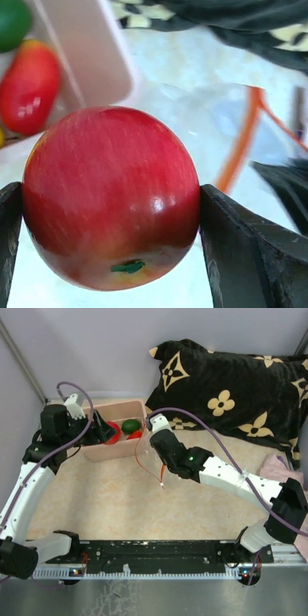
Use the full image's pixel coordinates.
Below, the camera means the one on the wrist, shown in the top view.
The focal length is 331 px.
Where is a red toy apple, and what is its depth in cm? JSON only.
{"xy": [110, 196], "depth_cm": 10.8}
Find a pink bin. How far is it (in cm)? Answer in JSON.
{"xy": [105, 31], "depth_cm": 32.3}
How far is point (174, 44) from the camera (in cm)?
55.1
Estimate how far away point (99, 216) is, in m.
0.108
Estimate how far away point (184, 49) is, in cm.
56.0
